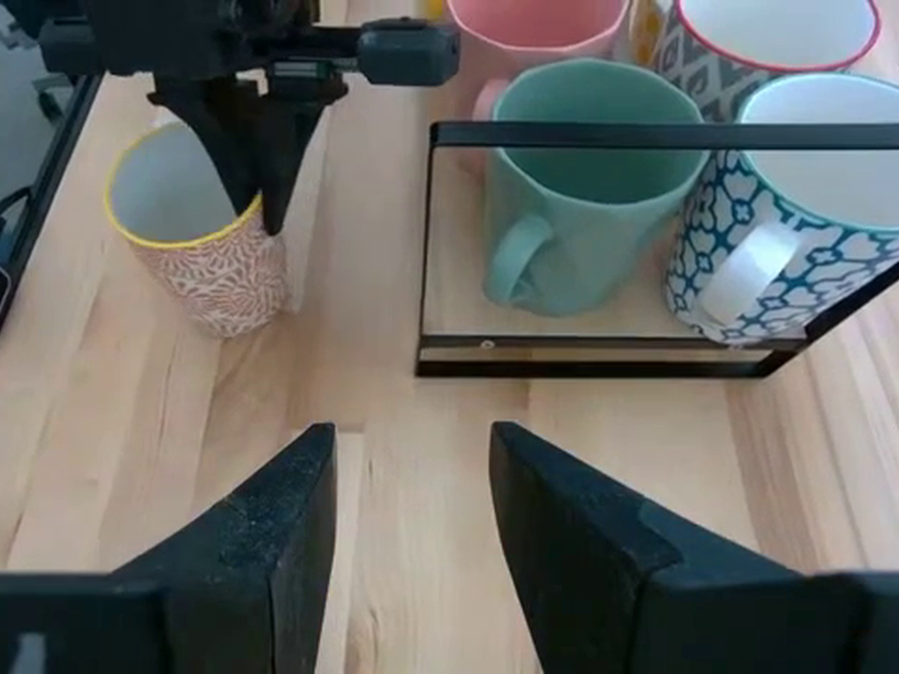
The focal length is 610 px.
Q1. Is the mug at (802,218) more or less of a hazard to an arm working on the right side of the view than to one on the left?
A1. More.

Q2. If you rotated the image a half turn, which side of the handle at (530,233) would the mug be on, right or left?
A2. Left.

